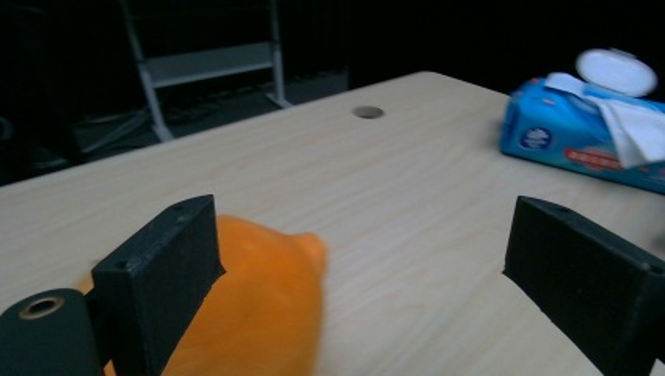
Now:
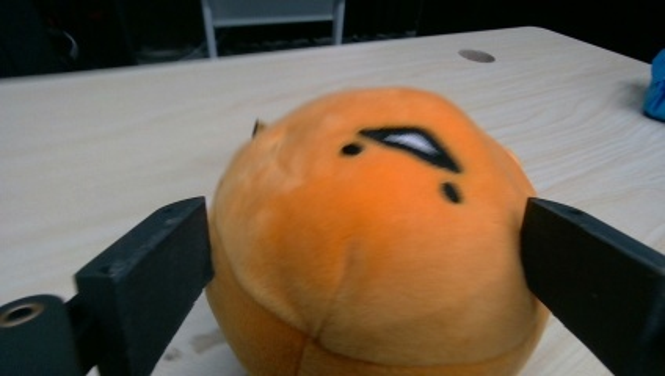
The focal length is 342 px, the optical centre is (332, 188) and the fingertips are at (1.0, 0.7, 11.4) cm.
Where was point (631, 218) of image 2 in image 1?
[468, 259]
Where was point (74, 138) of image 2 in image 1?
out of view
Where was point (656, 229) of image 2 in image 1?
[486, 266]
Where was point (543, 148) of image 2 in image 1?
[408, 201]
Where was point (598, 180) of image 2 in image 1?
[449, 227]
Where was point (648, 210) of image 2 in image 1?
[484, 249]
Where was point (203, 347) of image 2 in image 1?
out of view
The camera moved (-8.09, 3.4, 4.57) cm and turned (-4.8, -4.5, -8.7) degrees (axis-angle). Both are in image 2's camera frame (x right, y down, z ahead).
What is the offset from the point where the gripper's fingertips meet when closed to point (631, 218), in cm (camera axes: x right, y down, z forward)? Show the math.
In image 1: (468, 259)
Lens distortion: small
Corrected for the turn = (468, 259) rotated by (4.8, 4.5, 8.7) degrees = (487, 254)
Disparity in x = 487 - 631 = -144 px
Pixels from centre = 487 - 332 = 155 px
Depth = (focal length * move right - pixels from centre * move ahead) / disparity = (342 * (-8.09) - 155 * 4.57) / (-144) = (-2766.78 - 708.35) / (-144) = -3475.13 / (-144) = 24.1 cm
Right of the camera ~ 21.3 cm
Down from the camera ~ 2.2 cm
From the fingertips = (right, down, depth) - fingertips = (21.3, 2.2, 24.1) - (1.0, 0.7, 11.4) = (20.3, 1.5, 12.7) cm
Between the fingers? no
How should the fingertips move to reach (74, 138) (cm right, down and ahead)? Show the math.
In image 1: out of view, so can't triangulate
Depth by eye ~ 25.5 cm
Right of the camera ~ -19.5 cm
Down from the camera ~ -3.8 cm
From the fingertips = (right, down, depth) - fingertips = (-19.5, -3.8, 25.5) - (1.0, 0.7, 11.4) = (-20.5, -4.5, 14.1) cm
Between the fingers? no
